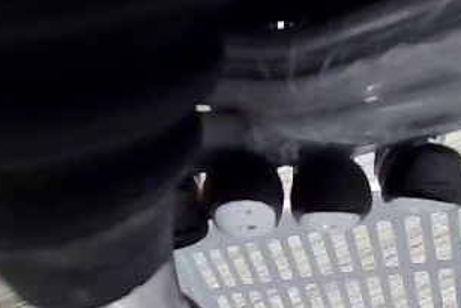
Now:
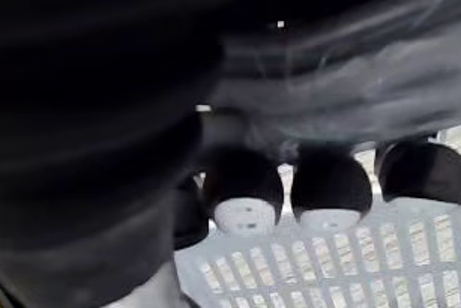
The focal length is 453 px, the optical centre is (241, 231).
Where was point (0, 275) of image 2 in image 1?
on the gripper
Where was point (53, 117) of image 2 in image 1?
on the gripper
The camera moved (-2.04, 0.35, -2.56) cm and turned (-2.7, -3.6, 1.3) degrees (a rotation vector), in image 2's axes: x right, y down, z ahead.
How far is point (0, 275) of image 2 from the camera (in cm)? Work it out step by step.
Same point in image 1: it moves with the camera, so can't triangulate
Depth ≈ 7.2 cm
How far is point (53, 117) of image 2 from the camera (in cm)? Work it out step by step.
Same point in image 1: it moves with the camera, so can't triangulate
Depth ≈ 5.2 cm
